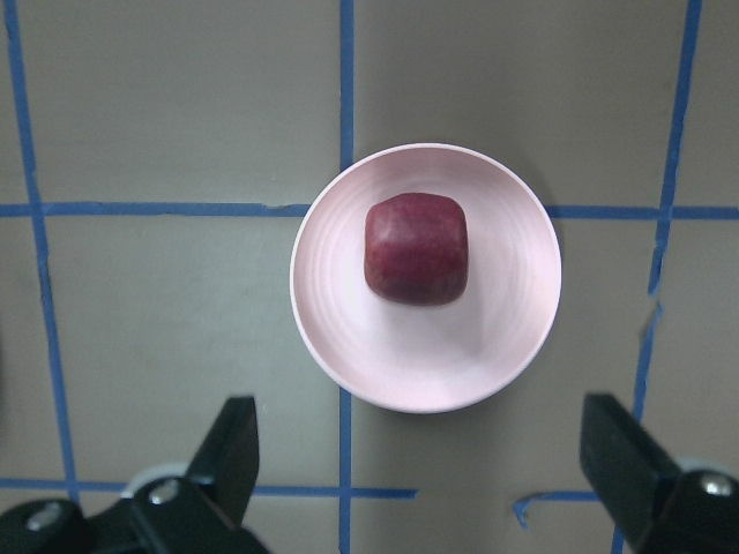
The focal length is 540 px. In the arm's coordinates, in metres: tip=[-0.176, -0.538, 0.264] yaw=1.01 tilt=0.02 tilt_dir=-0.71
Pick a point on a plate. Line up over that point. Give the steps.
Plate: pixel (407, 358)
Spot straight below the gripper: (404, 271)
Gap right in the picture ≈ 0.002 m
Gap up in the picture ≈ -0.088 m
Picture right, in the arm's axes = (cos(yaw), sin(yaw)) = (cos(1.01), sin(1.01)) = (0.532, 0.847)
Picture up, in the arm's axes = (-sin(yaw), cos(yaw)) = (-0.847, 0.532)
Move = gap right * picture right + gap up * picture up = 0.002 * (0.532, 0.847) + (-0.088) * (-0.847, 0.532) = (0.076, -0.045) m
Goal = tip + move = (-0.176, -0.538) + (0.076, -0.045) = (-0.100, -0.583) m
Distance to move = sqrt(0.076^2 + (-0.045)^2) = 0.088 m
Lined up before the move (within 0.02 m)? 0.088 >= 0.02, so no
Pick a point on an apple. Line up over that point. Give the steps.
Apple: pixel (417, 251)
Spot straight below the gripper: (404, 271)
Gap right in the picture ≈ 0.008 m
Gap up in the picture ≈ 0.013 m
Picture right, in the arm's axes = (cos(yaw), sin(yaw)) = (cos(1.01), sin(1.01)) = (0.532, 0.847)
Picture up, in the arm's axes = (-sin(yaw), cos(yaw)) = (-0.847, 0.532)
Move = gap right * picture right + gap up * picture up = 0.008 * (0.532, 0.847) + 0.013 * (-0.847, 0.532) = (-0.007, 0.014) m
Goal = tip + move = (-0.176, -0.538) + (-0.007, 0.014) = (-0.183, -0.524) m
Distance to move = sqrt((-0.007)^2 + 0.014^2) = 0.016 m
Lined up before the move (within 0.02 m)? 0.016 < 0.02, so yes
